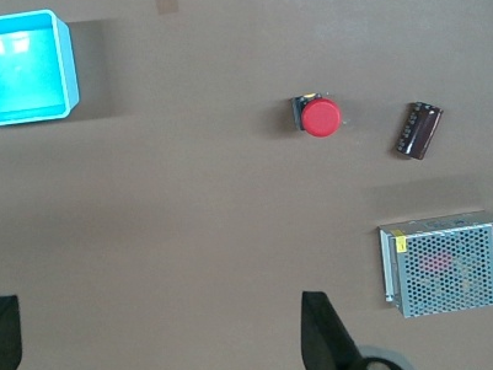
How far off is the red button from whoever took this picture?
Approximately 18.6 inches

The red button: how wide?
Approximately 1.5 inches

